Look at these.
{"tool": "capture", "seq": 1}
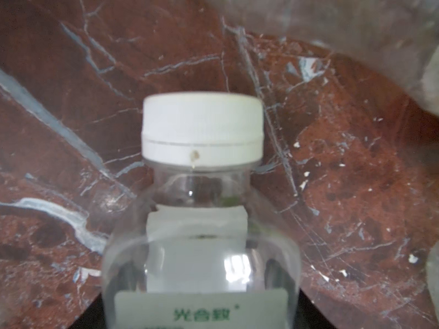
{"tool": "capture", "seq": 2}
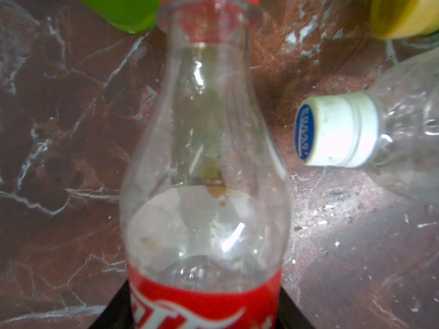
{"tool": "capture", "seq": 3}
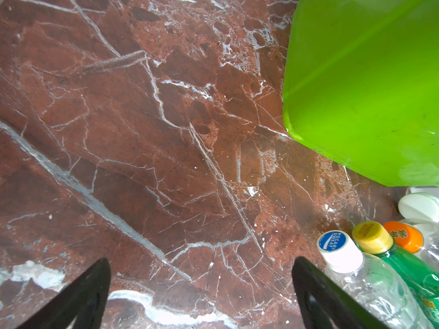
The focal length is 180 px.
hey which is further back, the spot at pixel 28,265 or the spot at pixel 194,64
the spot at pixel 194,64
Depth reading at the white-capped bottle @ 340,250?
~17.9 centimeters
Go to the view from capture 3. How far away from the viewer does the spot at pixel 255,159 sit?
~21.0 centimeters
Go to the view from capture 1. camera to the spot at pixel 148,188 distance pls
~8.8 centimeters
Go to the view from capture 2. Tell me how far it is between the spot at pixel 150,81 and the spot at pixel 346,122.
~11.3 centimeters
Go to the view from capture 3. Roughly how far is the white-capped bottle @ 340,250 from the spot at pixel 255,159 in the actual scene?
~10.9 centimeters
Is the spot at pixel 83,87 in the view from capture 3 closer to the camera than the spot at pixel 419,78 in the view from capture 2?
no
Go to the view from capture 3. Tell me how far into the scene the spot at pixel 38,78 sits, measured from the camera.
~13.3 centimeters
